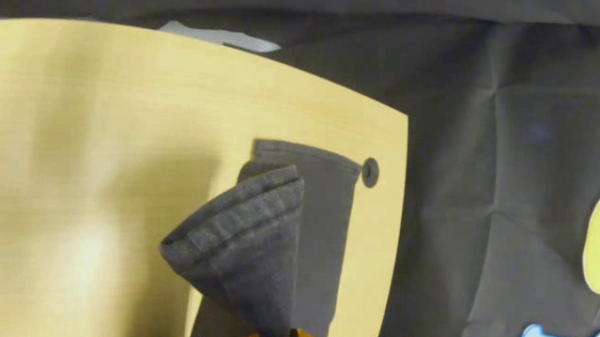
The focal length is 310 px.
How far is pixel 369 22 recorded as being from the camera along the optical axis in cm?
95.1

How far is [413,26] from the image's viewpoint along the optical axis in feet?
2.99

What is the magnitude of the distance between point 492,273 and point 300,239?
56.7 centimetres

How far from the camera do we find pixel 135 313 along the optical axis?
0.920 feet

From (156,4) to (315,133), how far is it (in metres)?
0.85

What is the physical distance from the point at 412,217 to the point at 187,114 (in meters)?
0.70

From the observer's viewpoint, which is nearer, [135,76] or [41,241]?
[41,241]

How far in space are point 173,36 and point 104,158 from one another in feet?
0.62

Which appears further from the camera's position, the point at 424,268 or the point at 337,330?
the point at 424,268

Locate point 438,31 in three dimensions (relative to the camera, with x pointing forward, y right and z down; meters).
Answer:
(0.870, 0.486, -0.555)

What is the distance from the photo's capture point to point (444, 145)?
80.5 cm

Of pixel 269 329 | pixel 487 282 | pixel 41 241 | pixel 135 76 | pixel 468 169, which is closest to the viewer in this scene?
pixel 269 329

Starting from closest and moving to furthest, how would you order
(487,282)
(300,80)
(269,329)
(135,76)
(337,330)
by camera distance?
1. (269,329)
2. (135,76)
3. (300,80)
4. (337,330)
5. (487,282)

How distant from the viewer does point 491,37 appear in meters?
0.75

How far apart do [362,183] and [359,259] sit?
0.584ft

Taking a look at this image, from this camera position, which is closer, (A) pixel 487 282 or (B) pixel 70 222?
(B) pixel 70 222

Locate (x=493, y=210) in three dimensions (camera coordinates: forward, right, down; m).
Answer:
(0.676, 0.518, 0.109)

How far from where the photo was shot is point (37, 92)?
0.21m

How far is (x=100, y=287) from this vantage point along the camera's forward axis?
254 millimetres

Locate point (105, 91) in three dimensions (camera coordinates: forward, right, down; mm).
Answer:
(266, -205, -102)

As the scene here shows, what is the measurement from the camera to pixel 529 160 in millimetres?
639

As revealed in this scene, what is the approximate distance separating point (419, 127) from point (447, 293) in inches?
21.84

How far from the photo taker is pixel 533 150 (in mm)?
634
